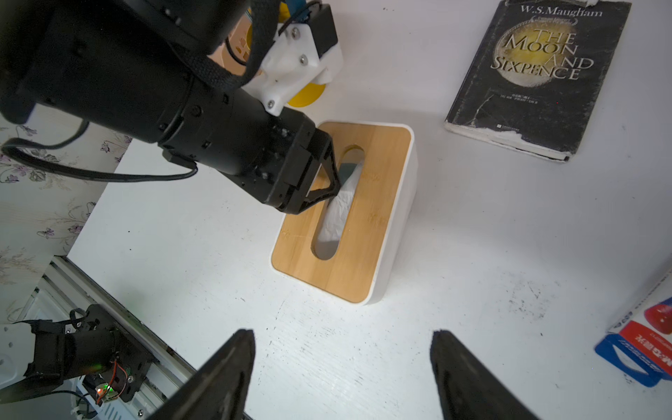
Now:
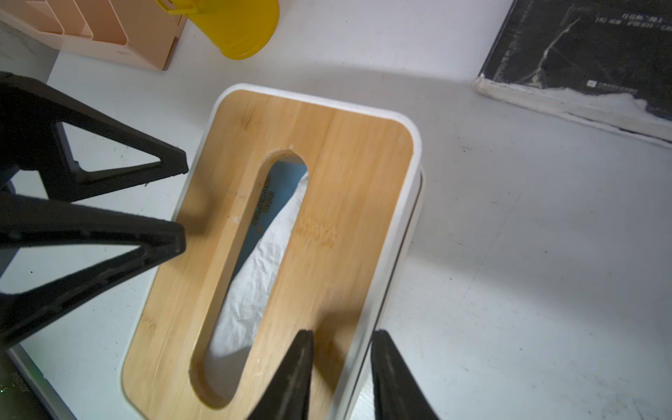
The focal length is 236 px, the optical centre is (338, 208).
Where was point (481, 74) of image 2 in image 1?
[446, 119]
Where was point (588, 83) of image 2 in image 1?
[497, 125]
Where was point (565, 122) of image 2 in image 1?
[491, 145]
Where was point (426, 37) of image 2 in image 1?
[417, 99]
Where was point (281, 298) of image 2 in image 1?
[355, 209]
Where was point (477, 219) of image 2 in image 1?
[447, 196]
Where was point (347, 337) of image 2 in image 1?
[386, 219]
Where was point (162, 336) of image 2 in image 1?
[293, 235]
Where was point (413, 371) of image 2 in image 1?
[413, 282]
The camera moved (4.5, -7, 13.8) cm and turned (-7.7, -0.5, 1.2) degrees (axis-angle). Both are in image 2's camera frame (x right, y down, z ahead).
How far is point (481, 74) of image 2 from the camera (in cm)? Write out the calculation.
Match in image 1: (446, 119)
Lens distortion: small, but non-square pixels can throw off triangulation
Depth by eye ≈ 17.9 cm
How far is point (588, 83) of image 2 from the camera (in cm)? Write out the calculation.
Match in image 1: (497, 125)
Lens distortion: small, but non-square pixels can throw off triangulation
Depth by eye ≈ 15.4 cm
